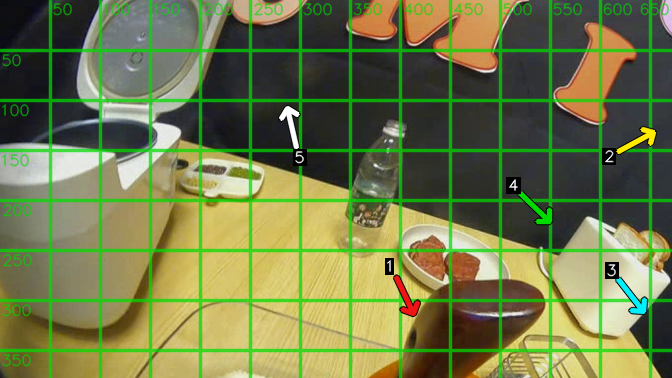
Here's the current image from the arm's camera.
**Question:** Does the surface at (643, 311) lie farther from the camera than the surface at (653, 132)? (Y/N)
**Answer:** N

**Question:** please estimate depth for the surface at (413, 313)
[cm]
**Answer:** 35.2 centimeters

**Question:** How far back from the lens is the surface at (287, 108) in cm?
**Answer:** 78.0 centimeters

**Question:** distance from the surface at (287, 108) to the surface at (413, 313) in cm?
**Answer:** 63.1 centimeters

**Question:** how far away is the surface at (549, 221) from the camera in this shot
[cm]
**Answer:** 67.9 centimeters

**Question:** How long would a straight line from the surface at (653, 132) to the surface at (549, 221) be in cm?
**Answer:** 43.2 centimeters

